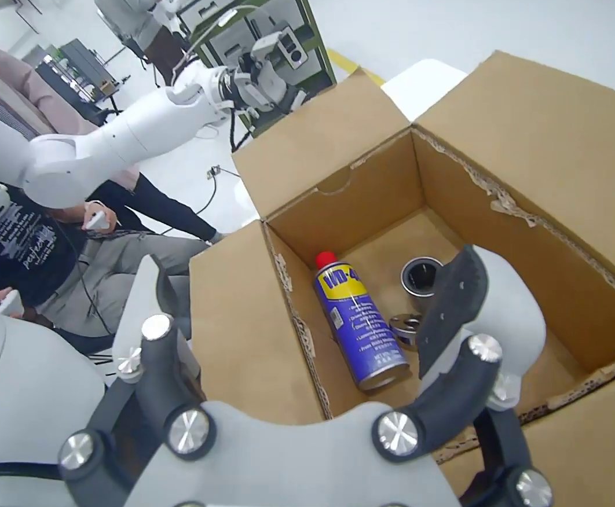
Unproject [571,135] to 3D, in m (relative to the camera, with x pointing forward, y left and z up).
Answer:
(0.219, -0.226, 0.101)

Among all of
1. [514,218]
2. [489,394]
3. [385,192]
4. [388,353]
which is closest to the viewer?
[489,394]

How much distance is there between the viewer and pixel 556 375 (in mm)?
277

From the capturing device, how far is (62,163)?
444mm

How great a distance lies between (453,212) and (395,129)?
0.450 ft

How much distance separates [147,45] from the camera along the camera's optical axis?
2.124m

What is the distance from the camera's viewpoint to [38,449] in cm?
30.4

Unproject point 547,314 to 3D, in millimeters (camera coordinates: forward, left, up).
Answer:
(287, -257, -66)

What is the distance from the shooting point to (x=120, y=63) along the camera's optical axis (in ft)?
13.304

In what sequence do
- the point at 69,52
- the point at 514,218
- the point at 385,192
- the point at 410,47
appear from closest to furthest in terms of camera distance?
the point at 514,218, the point at 385,192, the point at 410,47, the point at 69,52

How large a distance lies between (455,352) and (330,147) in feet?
1.113

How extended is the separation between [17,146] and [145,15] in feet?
7.929

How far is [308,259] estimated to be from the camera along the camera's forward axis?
0.453 meters

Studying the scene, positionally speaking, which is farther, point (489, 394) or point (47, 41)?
point (47, 41)

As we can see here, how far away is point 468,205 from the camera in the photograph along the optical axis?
32.0cm

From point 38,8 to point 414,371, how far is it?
695.8 centimetres

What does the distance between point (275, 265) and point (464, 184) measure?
9.15 inches

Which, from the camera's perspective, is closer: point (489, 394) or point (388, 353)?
point (489, 394)

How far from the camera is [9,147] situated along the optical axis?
0.406m

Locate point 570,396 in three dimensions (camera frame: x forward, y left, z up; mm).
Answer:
(162, -163, -89)

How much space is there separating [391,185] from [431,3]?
2952 mm

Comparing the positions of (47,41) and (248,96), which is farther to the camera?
(47,41)

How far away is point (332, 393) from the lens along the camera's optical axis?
0.814ft
